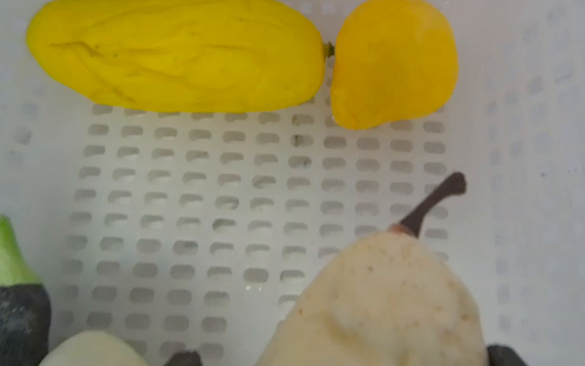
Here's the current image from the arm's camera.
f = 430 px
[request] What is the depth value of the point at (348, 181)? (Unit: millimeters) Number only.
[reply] 199
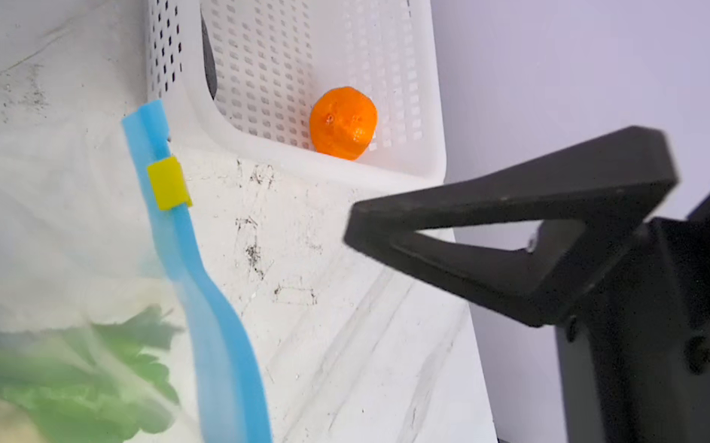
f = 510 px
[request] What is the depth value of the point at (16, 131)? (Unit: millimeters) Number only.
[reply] 271
